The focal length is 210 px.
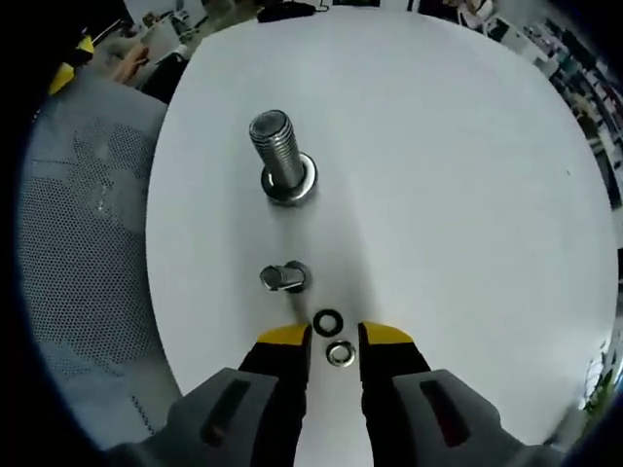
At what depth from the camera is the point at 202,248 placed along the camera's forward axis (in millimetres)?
136

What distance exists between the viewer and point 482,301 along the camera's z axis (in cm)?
12.4

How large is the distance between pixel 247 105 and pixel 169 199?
0.116 m

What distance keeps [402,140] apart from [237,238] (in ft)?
0.497

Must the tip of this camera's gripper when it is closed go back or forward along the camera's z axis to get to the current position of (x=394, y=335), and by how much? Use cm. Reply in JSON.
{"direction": "back", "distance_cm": 4.0}

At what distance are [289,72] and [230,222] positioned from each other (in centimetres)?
17.4

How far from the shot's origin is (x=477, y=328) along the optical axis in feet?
0.394

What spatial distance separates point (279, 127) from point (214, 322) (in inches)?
5.29

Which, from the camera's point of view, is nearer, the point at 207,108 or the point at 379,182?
the point at 379,182

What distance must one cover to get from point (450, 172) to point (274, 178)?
5.48 inches

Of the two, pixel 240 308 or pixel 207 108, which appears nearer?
pixel 240 308

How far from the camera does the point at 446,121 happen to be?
15.7cm

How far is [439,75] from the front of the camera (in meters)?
0.175

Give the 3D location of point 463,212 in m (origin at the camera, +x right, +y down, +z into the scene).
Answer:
(0.111, -0.017, 0.139)

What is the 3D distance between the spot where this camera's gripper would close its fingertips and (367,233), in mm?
59

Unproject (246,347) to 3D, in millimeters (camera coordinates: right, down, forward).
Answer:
(-55, 81, 122)

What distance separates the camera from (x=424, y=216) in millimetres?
138

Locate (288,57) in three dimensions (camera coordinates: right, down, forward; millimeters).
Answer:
(-45, -215, 181)

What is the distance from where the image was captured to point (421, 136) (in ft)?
0.500

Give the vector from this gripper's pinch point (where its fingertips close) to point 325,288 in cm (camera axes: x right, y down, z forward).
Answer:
(-1.1, -2.0, 0.2)

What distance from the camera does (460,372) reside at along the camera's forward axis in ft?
0.370

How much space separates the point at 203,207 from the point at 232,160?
0.148 feet

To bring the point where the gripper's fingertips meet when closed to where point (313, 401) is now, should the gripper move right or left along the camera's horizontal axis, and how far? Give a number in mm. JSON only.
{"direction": "left", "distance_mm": 20}

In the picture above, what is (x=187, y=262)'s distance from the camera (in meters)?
0.134
